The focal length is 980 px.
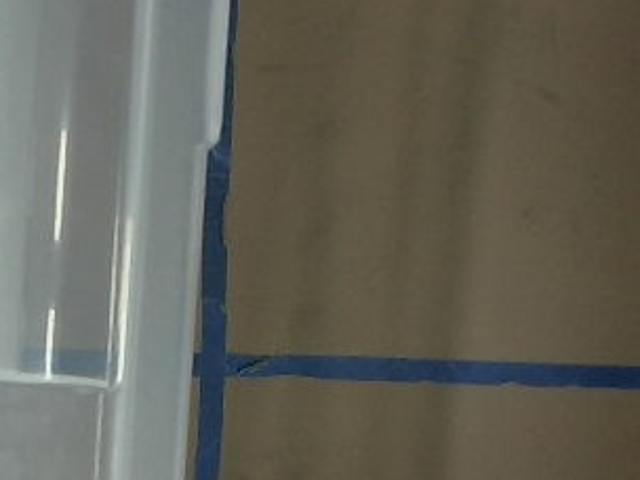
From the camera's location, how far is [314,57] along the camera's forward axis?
380 millimetres

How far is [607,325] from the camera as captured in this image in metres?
0.41

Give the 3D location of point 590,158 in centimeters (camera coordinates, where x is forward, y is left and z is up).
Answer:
(40.0, -10.8, 3.3)

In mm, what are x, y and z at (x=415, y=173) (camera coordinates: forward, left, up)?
(392, -38, 26)

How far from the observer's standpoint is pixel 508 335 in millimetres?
406

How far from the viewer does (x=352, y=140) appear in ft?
1.27

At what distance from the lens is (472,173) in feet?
1.29

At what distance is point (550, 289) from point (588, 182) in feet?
0.15

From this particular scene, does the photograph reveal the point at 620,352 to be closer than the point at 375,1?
No

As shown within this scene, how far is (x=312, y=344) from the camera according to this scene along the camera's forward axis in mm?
396

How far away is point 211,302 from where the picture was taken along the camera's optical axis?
1.274 ft

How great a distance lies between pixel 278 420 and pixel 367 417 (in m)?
0.04

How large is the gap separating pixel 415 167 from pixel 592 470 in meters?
0.15

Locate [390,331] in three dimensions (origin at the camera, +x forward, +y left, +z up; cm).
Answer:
(39.9, -2.8, -3.7)

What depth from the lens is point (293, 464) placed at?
402mm

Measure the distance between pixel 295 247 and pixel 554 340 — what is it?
113 mm

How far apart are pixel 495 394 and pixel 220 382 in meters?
0.11

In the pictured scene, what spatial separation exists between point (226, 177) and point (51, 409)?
115 mm

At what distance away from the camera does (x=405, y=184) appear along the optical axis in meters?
0.39
